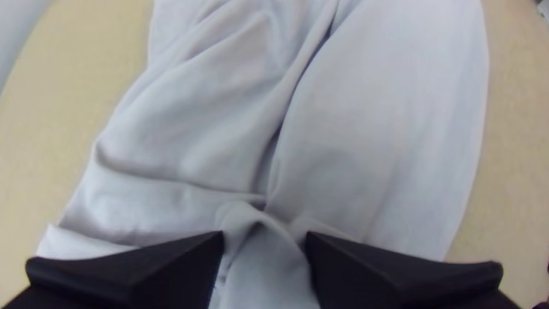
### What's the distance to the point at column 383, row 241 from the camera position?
13.3 centimetres.

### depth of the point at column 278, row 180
13.1 centimetres.

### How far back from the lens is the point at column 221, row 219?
13.0 centimetres.

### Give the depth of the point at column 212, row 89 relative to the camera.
14.3 centimetres.

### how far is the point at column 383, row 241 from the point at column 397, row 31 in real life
13.3 centimetres.

